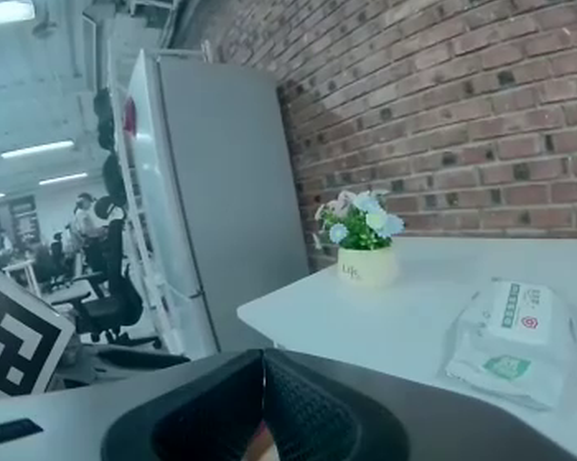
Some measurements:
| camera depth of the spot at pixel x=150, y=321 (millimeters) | 1992 |
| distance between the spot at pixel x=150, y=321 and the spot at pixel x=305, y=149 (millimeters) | 2014 |
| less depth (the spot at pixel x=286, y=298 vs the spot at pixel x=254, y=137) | spot at pixel x=286, y=298 |
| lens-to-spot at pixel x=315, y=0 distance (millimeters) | 758 |
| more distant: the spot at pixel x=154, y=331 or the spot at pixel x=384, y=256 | spot at pixel x=154, y=331 |
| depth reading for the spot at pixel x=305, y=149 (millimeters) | 1022 |
